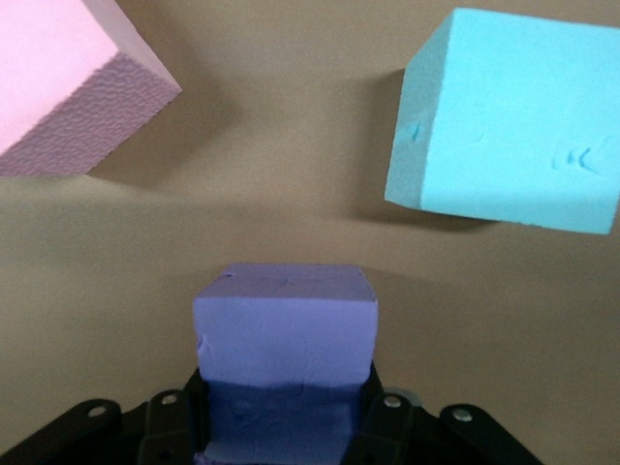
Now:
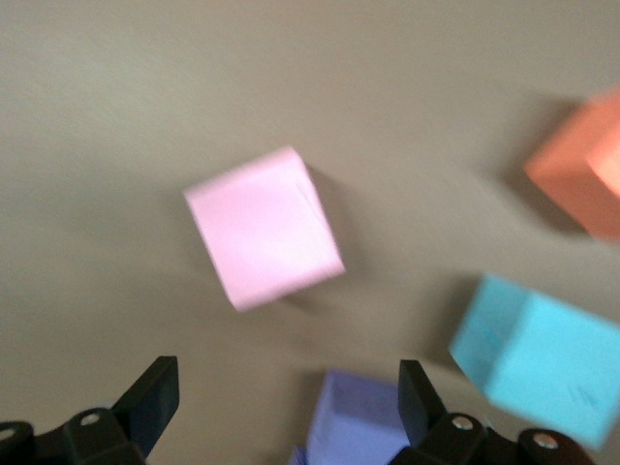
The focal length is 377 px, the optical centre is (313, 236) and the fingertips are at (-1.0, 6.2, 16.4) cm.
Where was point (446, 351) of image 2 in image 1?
[384, 201]
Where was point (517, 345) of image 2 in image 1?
[444, 98]
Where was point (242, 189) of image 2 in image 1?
out of view
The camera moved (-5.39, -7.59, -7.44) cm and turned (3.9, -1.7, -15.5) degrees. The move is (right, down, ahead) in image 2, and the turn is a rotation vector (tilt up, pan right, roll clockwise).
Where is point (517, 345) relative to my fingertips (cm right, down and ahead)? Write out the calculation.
Match in image 1: (444, 98)
Lens distortion: small
Without the rotation = (444, 98) rotated by (-3.9, 1.7, 15.5) degrees = (483, 166)
Parallax in y = 166 - 345 = -179 px
Pixels from centre = 166 - 236 = -70 px
Depth = (focal length · move down - pixels from centre · move ahead) / parallax = (377 · (-7.59) - (-70) · (-7.44)) / (-179) = (-2861.43 - 520.8) / (-179) = -3382.23 / (-179) = 18.9 cm
Right of the camera ≈ 10.4 cm
Down from the camera ≈ 5.5 cm
Offset = (right, down, depth) - fingertips = (10.4, 5.5, 18.9) - (-1.0, 6.2, 16.4) = (11.4, -0.7, 2.5) cm
Between the fingers? no
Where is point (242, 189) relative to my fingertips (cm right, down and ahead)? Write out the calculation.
Match in image 1: out of view, so can't triangulate
Depth ≈ 18.7 cm
Right of the camera = (x - centre x) · depth / focal length = (242 - 313) · 18.7 / 377 = -3.5 cm
Down from the camera = (y - centre y) · depth / focal length = (189 - 236) · 18.7 / 377 = -2.3 cm
Offset = (right, down, depth) - fingertips = (-3.5, -2.3, 18.7) - (-1.0, 6.2, 16.4) = (-2.5, -8.5, 2.3) cm
Between the fingers? no
